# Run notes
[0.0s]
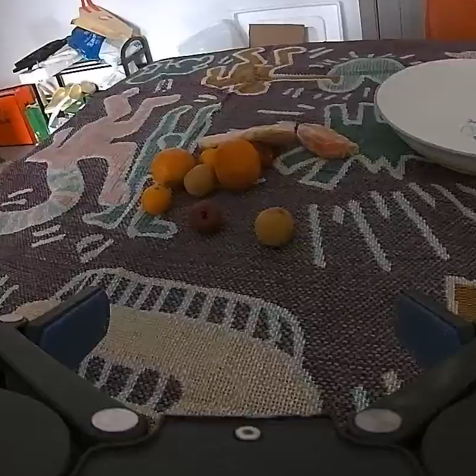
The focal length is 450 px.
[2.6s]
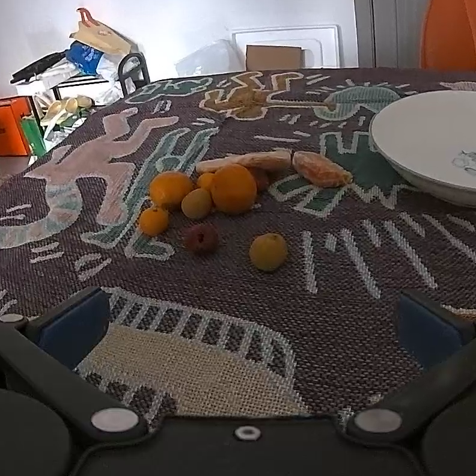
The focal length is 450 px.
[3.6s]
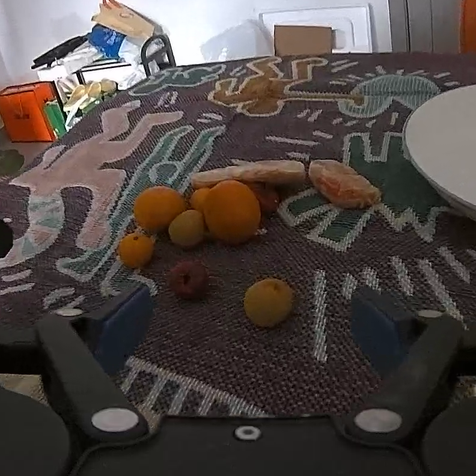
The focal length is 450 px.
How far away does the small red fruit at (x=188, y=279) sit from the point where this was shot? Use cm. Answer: 27.1 cm
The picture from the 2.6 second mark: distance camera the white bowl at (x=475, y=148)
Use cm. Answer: 41.3 cm
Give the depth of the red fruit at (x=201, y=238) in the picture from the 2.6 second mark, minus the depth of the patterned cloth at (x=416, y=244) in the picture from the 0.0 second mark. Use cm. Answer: 6.0 cm
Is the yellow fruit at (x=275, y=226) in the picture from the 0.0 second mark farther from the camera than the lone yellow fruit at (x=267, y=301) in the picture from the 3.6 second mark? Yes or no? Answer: yes
